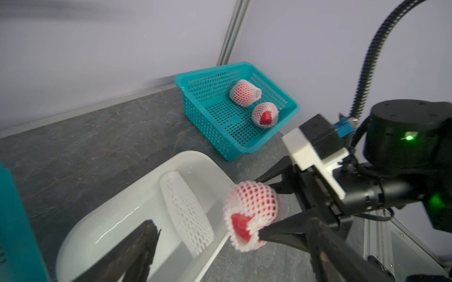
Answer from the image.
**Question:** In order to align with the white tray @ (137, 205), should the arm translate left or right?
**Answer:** Left

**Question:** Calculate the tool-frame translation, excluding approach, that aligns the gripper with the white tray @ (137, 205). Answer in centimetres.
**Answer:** Left: 16.2 cm, down: 13.9 cm

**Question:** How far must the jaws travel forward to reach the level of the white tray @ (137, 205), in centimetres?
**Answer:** 14.1 cm

